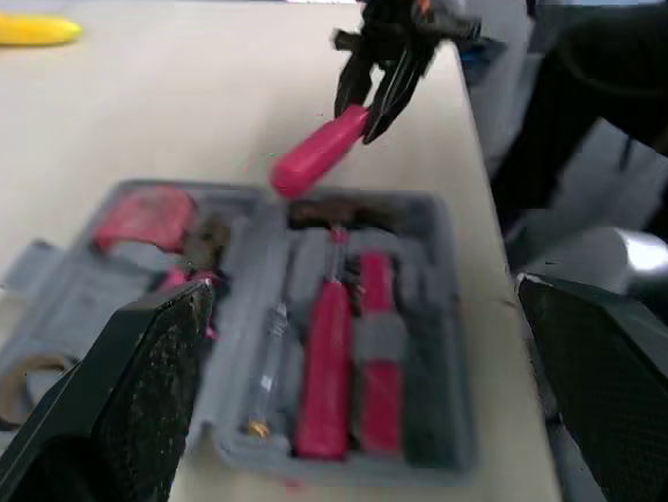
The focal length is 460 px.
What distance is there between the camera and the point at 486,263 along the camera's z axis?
296 mm

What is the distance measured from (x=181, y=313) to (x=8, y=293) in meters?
0.255

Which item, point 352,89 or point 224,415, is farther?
point 352,89

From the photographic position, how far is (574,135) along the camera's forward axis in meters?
0.969

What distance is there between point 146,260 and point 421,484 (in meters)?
0.199

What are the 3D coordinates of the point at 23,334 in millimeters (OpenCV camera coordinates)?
(-165, 44, 236)

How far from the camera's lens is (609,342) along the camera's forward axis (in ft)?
0.238

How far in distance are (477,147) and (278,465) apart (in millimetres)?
311

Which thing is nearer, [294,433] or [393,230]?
[294,433]

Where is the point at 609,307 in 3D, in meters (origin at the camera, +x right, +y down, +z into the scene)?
(0.045, 0.009, 0.075)

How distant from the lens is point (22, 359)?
22.3 cm

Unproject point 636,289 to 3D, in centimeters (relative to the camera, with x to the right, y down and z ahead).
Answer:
(23.5, 3.0, 35.3)

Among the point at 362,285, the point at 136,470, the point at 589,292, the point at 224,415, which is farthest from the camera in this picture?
the point at 362,285

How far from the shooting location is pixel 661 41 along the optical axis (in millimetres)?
843

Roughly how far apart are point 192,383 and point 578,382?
0.072 meters

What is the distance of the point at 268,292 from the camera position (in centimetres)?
25.9

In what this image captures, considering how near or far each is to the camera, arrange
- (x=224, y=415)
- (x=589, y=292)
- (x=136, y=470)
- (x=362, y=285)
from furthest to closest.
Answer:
(x=362, y=285) → (x=224, y=415) → (x=589, y=292) → (x=136, y=470)

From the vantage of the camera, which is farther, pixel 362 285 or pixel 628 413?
pixel 362 285

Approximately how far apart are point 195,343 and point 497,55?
1.057 metres

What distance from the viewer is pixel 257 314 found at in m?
0.248

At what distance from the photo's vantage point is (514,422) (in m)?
0.221

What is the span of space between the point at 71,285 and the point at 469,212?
0.878 feet

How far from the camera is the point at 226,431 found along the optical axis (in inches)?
7.83
